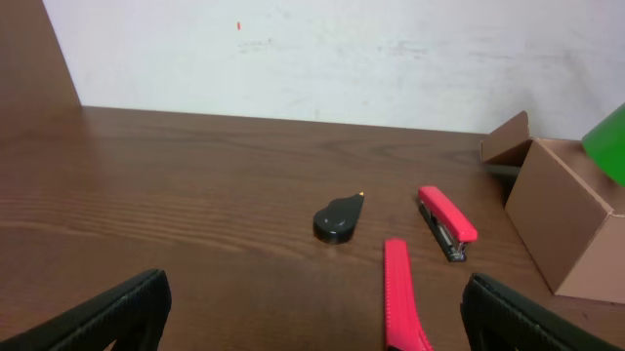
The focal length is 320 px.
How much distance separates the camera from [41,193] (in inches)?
15.61

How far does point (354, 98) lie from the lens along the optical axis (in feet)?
1.909

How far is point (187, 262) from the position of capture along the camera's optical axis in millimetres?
311

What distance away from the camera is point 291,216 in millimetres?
375

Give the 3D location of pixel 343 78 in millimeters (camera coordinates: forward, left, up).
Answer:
(562, -51, 173)

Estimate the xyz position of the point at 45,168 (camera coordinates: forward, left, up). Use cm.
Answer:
(44.7, 38.4, 1.1)

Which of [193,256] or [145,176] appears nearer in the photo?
[193,256]

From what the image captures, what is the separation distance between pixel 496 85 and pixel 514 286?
1.232ft

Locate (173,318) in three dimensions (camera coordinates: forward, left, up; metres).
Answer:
(0.260, 0.117, -0.118)

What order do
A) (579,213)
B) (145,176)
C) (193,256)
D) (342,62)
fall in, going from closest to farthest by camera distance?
1. (579,213)
2. (193,256)
3. (145,176)
4. (342,62)

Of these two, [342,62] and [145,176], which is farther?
[342,62]

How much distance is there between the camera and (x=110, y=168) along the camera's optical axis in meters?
0.453

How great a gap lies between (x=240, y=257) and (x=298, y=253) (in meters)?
0.058

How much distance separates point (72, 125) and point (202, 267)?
0.461m

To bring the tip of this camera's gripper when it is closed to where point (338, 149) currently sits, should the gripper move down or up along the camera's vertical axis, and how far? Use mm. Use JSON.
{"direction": "up", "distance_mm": 76}

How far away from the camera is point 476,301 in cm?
8.8

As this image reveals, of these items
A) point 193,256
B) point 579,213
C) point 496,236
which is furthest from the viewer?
point 496,236

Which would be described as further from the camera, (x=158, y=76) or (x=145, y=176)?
(x=158, y=76)

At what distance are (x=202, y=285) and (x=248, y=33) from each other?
1.387 ft

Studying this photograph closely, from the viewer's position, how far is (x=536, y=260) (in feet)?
1.046

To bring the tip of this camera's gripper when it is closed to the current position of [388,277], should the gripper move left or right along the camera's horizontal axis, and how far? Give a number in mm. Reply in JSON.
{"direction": "right", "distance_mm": 67}

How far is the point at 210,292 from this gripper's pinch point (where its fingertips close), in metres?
0.220

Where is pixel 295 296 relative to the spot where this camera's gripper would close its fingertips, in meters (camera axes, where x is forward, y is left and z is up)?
(0.187, 0.016, -0.075)

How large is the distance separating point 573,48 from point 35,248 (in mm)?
769

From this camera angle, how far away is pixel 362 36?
52.1 centimetres

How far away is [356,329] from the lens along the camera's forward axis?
25.8 cm

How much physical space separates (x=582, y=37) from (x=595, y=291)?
16.30 inches
